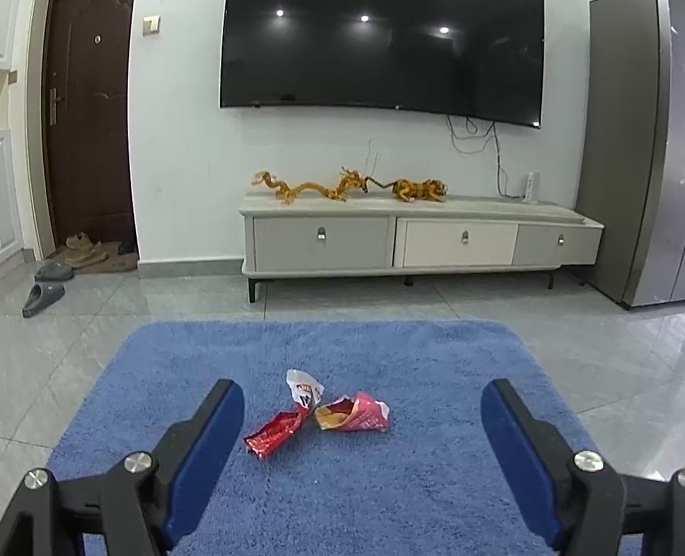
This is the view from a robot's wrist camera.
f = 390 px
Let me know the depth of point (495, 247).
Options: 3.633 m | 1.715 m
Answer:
1.715 m
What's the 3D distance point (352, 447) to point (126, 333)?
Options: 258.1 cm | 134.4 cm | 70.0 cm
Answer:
134.4 cm
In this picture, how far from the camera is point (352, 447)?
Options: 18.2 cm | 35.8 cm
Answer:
35.8 cm
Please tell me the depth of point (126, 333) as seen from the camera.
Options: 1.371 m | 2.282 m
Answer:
1.371 m
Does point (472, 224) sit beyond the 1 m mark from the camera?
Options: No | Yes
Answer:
Yes
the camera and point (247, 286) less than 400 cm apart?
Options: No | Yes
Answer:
Yes
